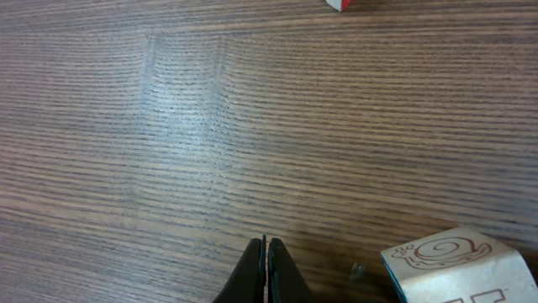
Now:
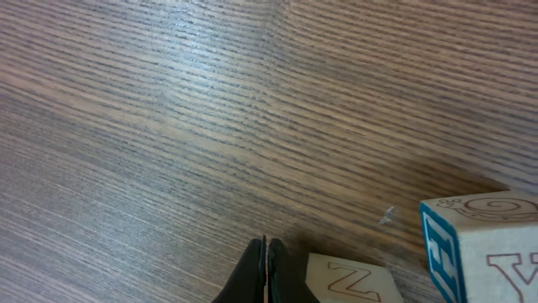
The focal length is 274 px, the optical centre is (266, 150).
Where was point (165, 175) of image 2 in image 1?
[143, 267]
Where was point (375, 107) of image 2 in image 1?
[318, 171]
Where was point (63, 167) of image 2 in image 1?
[48, 276]
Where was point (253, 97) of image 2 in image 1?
[211, 180]
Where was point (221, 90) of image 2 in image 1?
[183, 179]
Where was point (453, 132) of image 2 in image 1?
[392, 181]
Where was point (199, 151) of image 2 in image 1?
[172, 239]
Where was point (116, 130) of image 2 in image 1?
[95, 231]
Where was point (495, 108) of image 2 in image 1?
[422, 154]
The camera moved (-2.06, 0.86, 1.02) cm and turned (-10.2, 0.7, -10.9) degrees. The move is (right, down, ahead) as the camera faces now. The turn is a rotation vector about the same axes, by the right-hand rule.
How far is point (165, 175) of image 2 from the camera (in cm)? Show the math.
Same point in image 1: (143, 267)
Lens distortion: small
Corrected for the turn = (143, 267) rotated by (10.2, -0.7, 10.9) degrees = (131, 190)
Shift in x = 131 - 165 = -34 px
Pixels from centre = 131 - 266 = -135 px
Depth = (focal length * move right - pixels from centre * move ahead) / shift = (274 * (-2.06) - (-135) * 1.02) / (-34) = (-564.44 - (-137.7)) / (-34) = -426.74 / (-34) = 12.6 cm
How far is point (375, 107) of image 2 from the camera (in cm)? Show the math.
Same point in image 1: (318, 171)
Lens distortion: small
Corrected for the turn = (318, 171) rotated by (10.2, -0.7, 10.9) degrees = (314, 132)
Shift in x = 314 - 375 = -61 px
Pixels from centre = 314 - 266 = 48 px
Depth = (focal length * move right - pixels from centre * move ahead) / shift = (274 * (-2.06) - 48 * 1.02) / (-61) = (-564.44 - 48.96) / (-61) = -613.4 / (-61) = 10.1 cm
